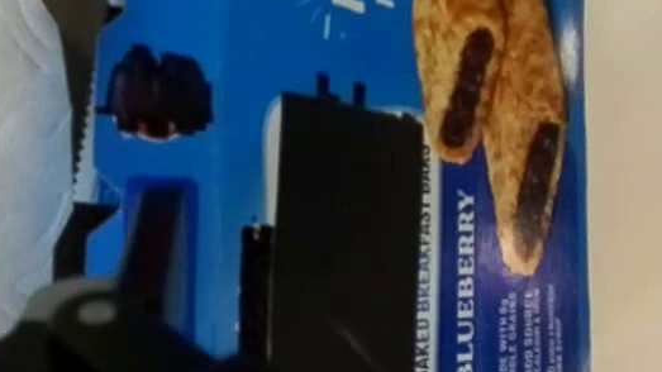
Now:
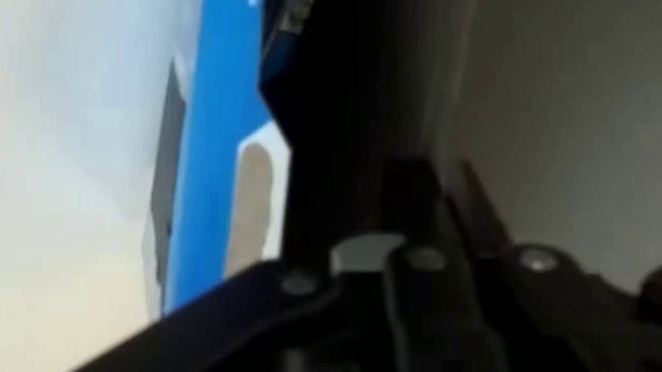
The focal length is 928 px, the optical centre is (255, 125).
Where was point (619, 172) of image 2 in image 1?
out of view
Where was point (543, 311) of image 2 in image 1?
on the gripper
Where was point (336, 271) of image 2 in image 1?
on the gripper
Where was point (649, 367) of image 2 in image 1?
on the gripper
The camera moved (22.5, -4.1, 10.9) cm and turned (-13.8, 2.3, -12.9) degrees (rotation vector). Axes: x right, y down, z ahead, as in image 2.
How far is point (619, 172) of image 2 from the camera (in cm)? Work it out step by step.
Match in image 1: out of view, so can't triangulate
Estimated depth ~ 63.2 cm
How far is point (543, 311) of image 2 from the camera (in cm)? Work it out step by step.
Match in image 1: it moves with the camera, so can't triangulate
Estimated depth ~ 11.5 cm
